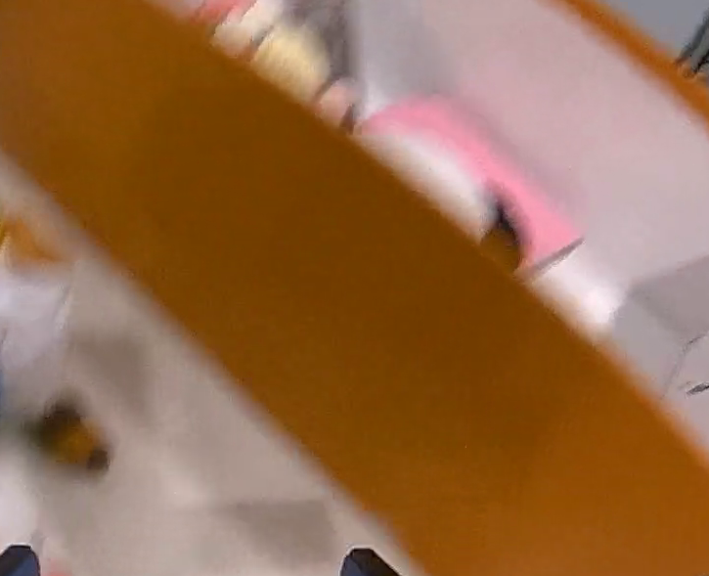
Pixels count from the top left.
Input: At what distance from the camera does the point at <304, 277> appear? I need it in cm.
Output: about 20.8 cm
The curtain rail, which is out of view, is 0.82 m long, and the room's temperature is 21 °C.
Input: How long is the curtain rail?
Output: The curtain rail is 0.82 m long.
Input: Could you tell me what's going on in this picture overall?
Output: This is a blurry, tilted close-up in which a wide orange-brown band runs diagonally across the view. Beyond it is a pale interior holding a pink item and some other colourful things, while a light surface with a few blurred objects lies on the other side. Two dark tips, probably the gripper's, poke in at the bottom edge.
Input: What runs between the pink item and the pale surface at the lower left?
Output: A wide orange-brown band runs diagonally between them.
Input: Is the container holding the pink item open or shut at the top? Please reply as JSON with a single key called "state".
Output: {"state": "open"}
